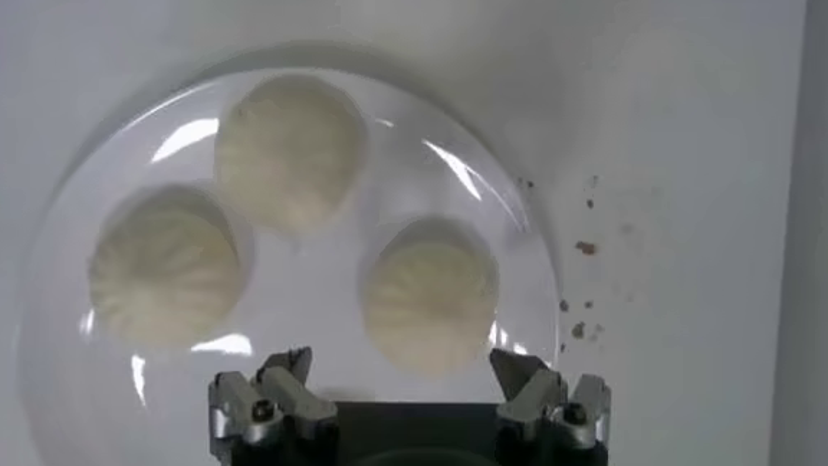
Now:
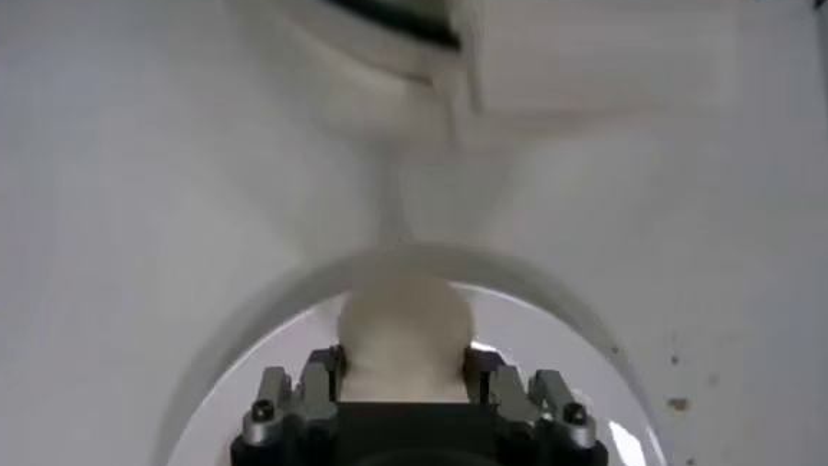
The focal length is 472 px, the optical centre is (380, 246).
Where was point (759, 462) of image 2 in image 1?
[657, 313]
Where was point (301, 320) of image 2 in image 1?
[188, 97]
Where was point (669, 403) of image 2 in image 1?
[576, 246]
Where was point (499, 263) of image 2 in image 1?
[416, 77]
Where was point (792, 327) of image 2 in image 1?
[719, 185]
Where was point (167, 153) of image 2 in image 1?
out of view
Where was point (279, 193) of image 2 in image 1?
out of view
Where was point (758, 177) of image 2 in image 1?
[716, 21]
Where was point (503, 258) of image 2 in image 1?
[422, 72]
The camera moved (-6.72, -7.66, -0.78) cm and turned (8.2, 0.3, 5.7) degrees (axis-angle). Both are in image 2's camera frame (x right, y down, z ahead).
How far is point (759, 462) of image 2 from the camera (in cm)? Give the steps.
Match in image 1: (657, 313)
Lens distortion: small
Without the rotation = (657, 313) rotated by (-8.2, -0.3, -5.7) degrees = (670, 355)
Disparity in y = 355 − 462 = -107 px
Pixels from centre = 355 − 246 = 109 px
Depth = (focal length × move down − pixels from centre × move ahead) ÷ disparity = (472 × (-7.66) − 109 × (-0.78)) ÷ (-107) = (-3615.52 − (-85.02)) ÷ (-107) = -3530.5 ÷ (-107) = 33.0 cm
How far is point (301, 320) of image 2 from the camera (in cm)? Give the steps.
Match in image 1: (188, 97)
Lens distortion: small
Without the rotation = (188, 97) rotated by (-8.2, -0.3, -5.7) degrees = (181, 187)
Disparity in y = 187 − 320 = -133 px
Pixels from centre = 187 − 246 = -59 px
Depth = (focal length × move down − pixels from centre × move ahead) ÷ disparity = (472 × (-7.66) − (-59) × (-0.78)) ÷ (-133) = (-3615.52 − 46.02) ÷ (-133) = -3661.54 ÷ (-133) = 27.5 cm
